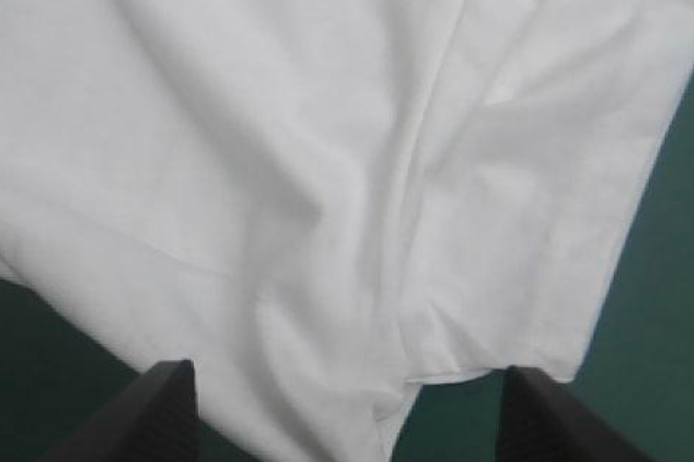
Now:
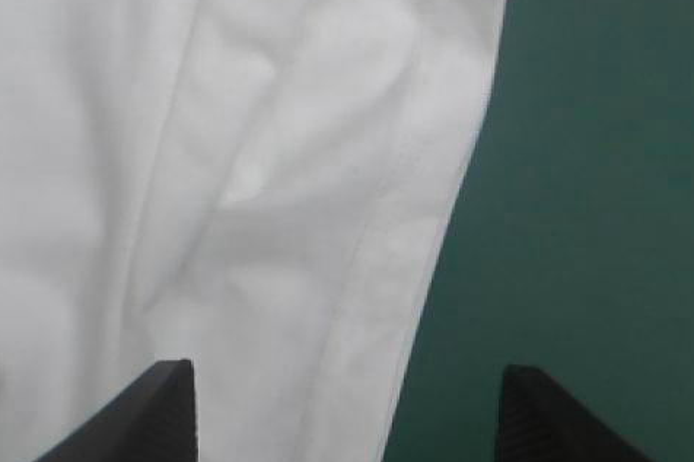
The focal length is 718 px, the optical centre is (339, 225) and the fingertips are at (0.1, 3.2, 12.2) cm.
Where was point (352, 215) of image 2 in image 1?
[582, 129]
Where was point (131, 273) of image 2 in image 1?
[417, 145]
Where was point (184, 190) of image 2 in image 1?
[460, 88]
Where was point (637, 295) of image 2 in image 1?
out of view
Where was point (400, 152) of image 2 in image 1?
[626, 80]
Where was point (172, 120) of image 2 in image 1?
[457, 36]
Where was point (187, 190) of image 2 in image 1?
[462, 88]
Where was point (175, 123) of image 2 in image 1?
[459, 38]
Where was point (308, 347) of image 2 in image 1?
[534, 236]
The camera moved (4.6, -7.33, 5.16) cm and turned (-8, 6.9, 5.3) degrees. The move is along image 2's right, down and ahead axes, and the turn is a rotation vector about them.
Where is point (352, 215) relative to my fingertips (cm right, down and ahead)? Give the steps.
In image 1: (582, 129)
Lens distortion: small
With the camera's turn undone = (582, 129) rotated by (8, -6.9, -5.3) degrees = (480, 11)
Disparity in y = 11 - 215 = -204 px
Pixels from centre = 11 - 225 = -214 px
Depth = (focal length * move down - pixels from centre * move ahead) / disparity = (718 * (-7.33) - (-214) * 5.16) / (-204) = (-5262.94 - (-1104.24)) / (-204) = -4158.7 / (-204) = 20.4 cm
Right of the camera = (x - centre x) * depth / focal length = (352 - 339) * 20.4 / 718 = 0.4 cm
Down from the camera = (y - centre y) * depth / focal length = (215 - 225) * 20.4 / 718 = -0.3 cm
Offset = (right, down, depth) - fingertips = (0.4, -0.3, 20.4) - (0.1, 3.2, 12.2) = (0.3, -3.5, 8.2) cm
Would closing now pinch that exact spot? no
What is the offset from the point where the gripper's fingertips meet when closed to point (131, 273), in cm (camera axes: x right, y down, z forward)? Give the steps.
In image 1: (417, 145)
Lens distortion: small
With the camera's turn undone = (417, 145) rotated by (8, -6.9, -5.3) degrees = (319, 39)
Disparity in y = 39 - 273 = -234 px
Pixels from centre = 39 - 225 = -186 px
Depth = (focal length * move down - pixels from centre * move ahead) / disparity = (718 * (-7.33) - (-186) * 5.16) / (-234) = (-5262.94 - (-959.76)) / (-234) = -4303.18 / (-234) = 18.4 cm
Right of the camera = (x - centre x) * depth / focal length = (131 - 339) * 18.4 / 718 = -5.3 cm
Down from the camera = (y - centre y) * depth / focal length = (273 - 225) * 18.4 / 718 = 1.2 cm
Offset = (right, down, depth) - fingertips = (-5.3, 1.2, 18.4) - (0.1, 3.2, 12.2) = (-5.4, -2.0, 6.2) cm
Would closing now pinch that exact spot? no
